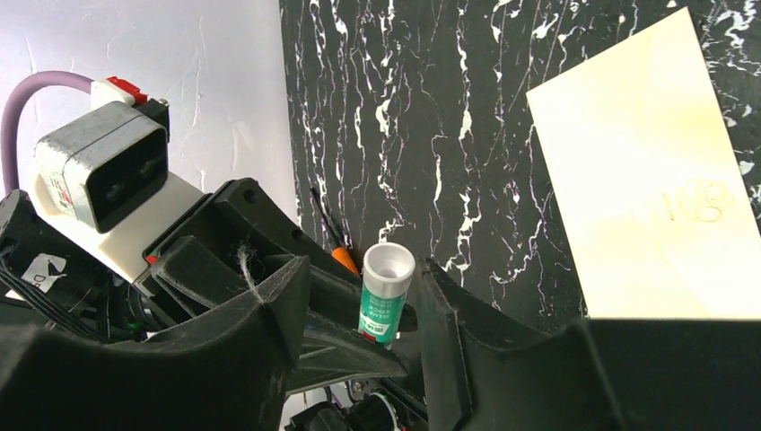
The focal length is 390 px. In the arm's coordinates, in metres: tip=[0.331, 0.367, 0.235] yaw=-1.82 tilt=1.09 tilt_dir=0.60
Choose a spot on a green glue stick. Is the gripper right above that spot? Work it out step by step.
Green glue stick: pixel (389, 259)
Going straight down, the gripper lands at: (389, 258)
Offset right in the picture ~ 0.003 m
Offset up in the picture ~ 0.001 m
Picture right, in the arm's axes = (cos(yaw), sin(yaw)) = (cos(-1.82), sin(-1.82)) = (-0.247, -0.969)
Picture up, in the arm's axes = (-sin(yaw), cos(yaw)) = (0.969, -0.247)
Move = offset right * picture right + offset up * picture up = 0.003 * (-0.247, -0.969) + 0.001 * (0.969, -0.247) = (0.000, -0.003) m
New position = tip + move = (0.331, 0.367) + (0.000, -0.003) = (0.331, 0.364) m
Length of the move = sqrt(0.000**2 + (-0.003)**2) = 0.003 m
Lined up (within 0.02 m)? 0.003 < 0.02, so yes
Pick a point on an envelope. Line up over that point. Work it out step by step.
Envelope: pixel (659, 220)
Going straight down, the gripper lands at: (389, 258)
Offset right in the picture ~ 0.027 m
Offset up in the picture ~ -0.009 m (measured parallel to the ground, though from here the point appears above the landing spot)
Picture right, in the arm's axes = (cos(yaw), sin(yaw)) = (cos(-1.82), sin(-1.82)) = (-0.247, -0.969)
Picture up, in the arm's axes = (-sin(yaw), cos(yaw)) = (0.969, -0.247)
Move = offset right * picture right + offset up * picture up = 0.027 * (-0.247, -0.969) + (-0.009) * (0.969, -0.247) = (-0.015, -0.024) m
New position = tip + move = (0.331, 0.367) + (-0.015, -0.024) = (0.316, 0.343) m
Length of the move = sqrt((-0.015)**2 + (-0.024)**2) = 0.028 m
Lined up before moving (within 0.02 m)? 0.028 >= 0.02, so no
